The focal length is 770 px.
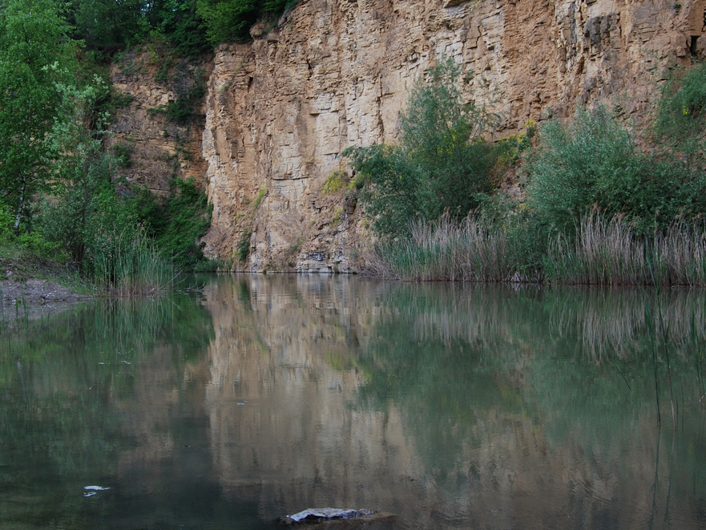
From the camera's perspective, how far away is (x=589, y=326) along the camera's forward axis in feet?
23.8

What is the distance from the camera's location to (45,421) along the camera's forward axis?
3651mm

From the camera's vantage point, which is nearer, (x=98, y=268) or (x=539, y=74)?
(x=98, y=268)

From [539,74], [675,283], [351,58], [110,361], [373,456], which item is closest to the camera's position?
[373,456]

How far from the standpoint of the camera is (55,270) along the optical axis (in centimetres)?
1325

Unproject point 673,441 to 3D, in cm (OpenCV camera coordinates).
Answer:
(130, 72, 327)

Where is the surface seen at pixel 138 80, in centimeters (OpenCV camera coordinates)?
(-1103, -945, 3833)

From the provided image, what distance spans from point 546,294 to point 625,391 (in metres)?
7.41

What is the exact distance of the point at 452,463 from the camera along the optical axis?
302cm

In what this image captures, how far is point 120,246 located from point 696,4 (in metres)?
12.6

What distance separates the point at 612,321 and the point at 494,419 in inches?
171

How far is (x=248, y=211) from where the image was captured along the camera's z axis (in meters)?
34.1

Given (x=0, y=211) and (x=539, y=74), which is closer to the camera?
(x=0, y=211)

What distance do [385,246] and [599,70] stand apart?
20.6ft

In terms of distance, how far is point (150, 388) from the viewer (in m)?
4.53

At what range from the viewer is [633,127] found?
1601 cm

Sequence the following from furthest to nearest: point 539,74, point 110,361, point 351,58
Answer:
point 351,58
point 539,74
point 110,361

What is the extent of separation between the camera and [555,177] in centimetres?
1399

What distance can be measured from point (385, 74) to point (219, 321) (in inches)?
747

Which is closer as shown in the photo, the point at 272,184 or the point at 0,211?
the point at 0,211

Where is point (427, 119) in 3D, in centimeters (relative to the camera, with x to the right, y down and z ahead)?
(190, -381, 2015)

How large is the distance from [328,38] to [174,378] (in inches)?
1032

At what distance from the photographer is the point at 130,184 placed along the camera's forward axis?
36.6 metres
